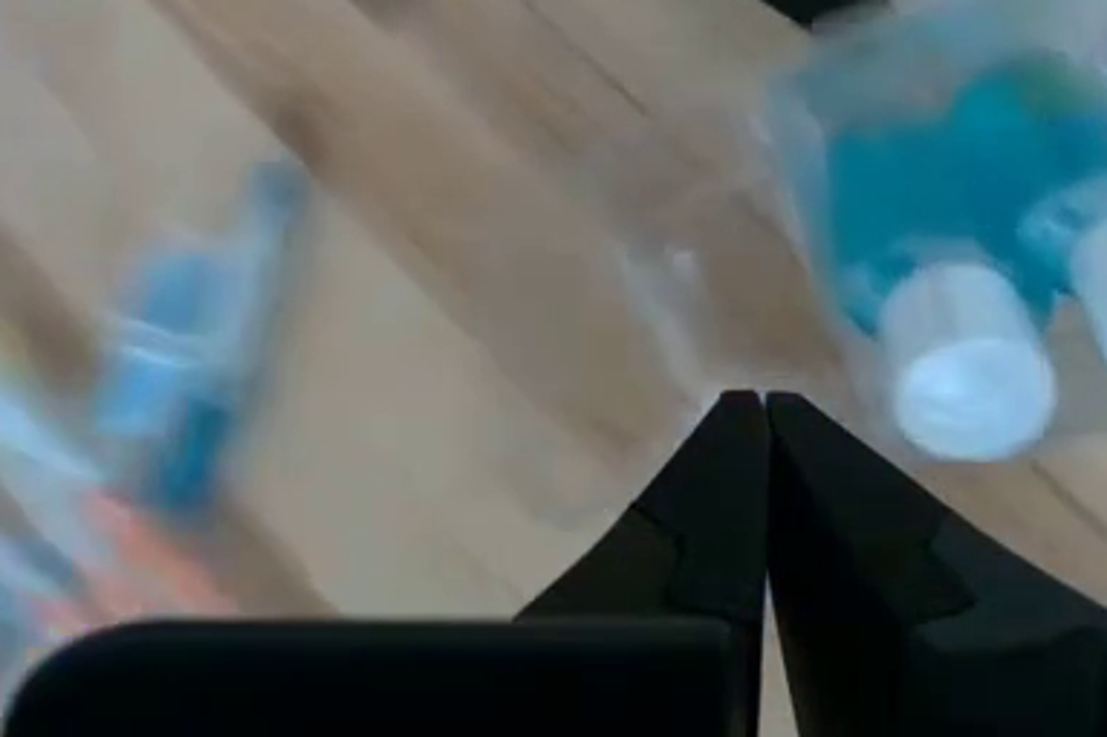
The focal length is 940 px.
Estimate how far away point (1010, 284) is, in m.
0.146
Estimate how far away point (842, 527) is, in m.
0.072
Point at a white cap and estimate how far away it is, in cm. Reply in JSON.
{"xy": [958, 336], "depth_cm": 13.5}
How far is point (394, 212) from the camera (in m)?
0.257
